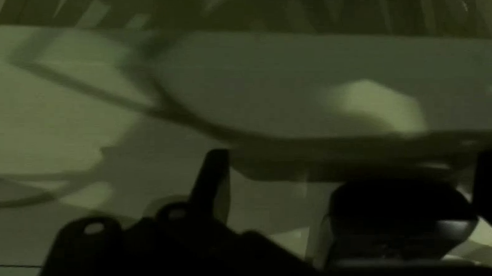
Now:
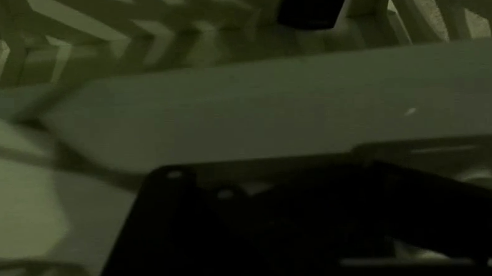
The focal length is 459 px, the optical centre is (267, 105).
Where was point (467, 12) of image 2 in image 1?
out of view
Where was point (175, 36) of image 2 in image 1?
out of view
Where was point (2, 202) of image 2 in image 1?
out of view
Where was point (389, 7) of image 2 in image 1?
out of view
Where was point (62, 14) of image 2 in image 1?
out of view
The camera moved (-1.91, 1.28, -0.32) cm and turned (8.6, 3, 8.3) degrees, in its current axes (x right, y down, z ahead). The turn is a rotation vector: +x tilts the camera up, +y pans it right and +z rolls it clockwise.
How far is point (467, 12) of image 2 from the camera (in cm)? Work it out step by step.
Match in image 1: out of view, so can't triangulate
Estimated depth ~ 31.6 cm
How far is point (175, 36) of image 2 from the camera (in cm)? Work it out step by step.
Match in image 1: out of view, so can't triangulate
Estimated depth ~ 48.8 cm
